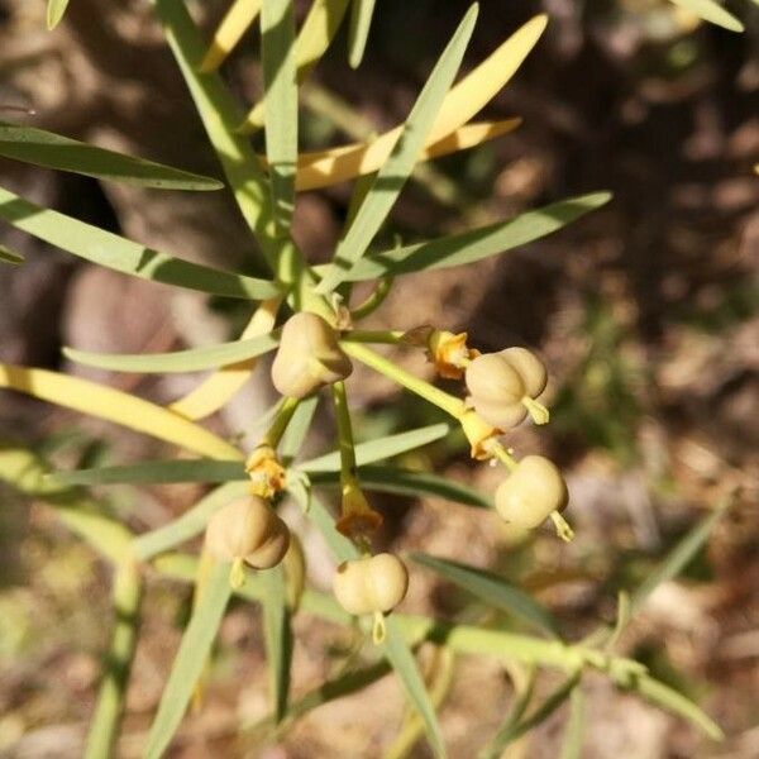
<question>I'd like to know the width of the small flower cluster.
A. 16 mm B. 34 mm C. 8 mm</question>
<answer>B</answer>
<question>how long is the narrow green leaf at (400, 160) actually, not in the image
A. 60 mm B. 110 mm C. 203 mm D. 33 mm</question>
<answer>D</answer>
